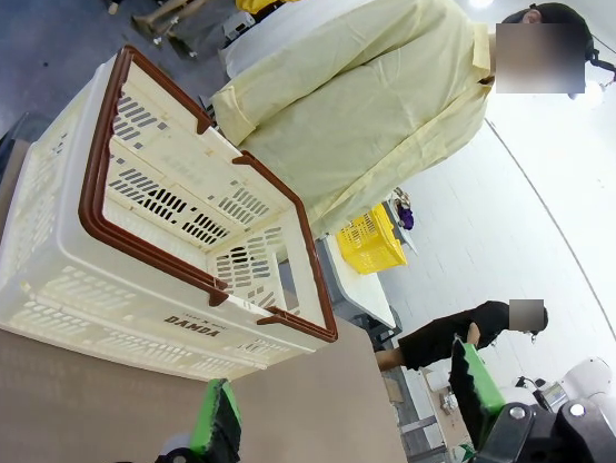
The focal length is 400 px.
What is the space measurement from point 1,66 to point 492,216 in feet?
15.300

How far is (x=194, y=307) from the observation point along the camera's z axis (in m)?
0.362

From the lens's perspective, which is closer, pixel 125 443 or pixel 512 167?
pixel 125 443

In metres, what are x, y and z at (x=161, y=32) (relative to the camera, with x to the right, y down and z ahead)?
(-1.148, -1.570, 2.771)

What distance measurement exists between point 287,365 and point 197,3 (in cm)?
293.7

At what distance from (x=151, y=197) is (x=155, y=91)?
7.43 inches

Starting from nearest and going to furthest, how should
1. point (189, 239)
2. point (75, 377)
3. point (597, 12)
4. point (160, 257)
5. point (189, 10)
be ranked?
point (160, 257), point (75, 377), point (189, 239), point (189, 10), point (597, 12)

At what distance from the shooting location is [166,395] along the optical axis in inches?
18.65

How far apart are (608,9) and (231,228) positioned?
19.798 ft

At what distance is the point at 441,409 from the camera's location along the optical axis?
2.328 m

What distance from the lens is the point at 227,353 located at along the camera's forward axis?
47.5 centimetres

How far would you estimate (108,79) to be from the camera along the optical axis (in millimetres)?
349

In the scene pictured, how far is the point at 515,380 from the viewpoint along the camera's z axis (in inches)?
140.06

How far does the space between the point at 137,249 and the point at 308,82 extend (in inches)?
22.60

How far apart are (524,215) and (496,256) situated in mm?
588

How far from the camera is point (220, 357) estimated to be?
478mm

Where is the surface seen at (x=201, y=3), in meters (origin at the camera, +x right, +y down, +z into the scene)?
(-0.832, -1.785, 2.740)

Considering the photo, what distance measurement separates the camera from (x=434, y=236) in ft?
15.202

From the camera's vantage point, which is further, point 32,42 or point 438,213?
point 438,213

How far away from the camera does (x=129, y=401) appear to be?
1.377ft

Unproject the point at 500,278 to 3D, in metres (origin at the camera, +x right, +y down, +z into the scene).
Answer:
(2.102, 0.497, 4.030)

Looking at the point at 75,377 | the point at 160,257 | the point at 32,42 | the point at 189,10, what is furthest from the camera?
the point at 189,10

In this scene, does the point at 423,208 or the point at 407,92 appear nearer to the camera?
the point at 407,92
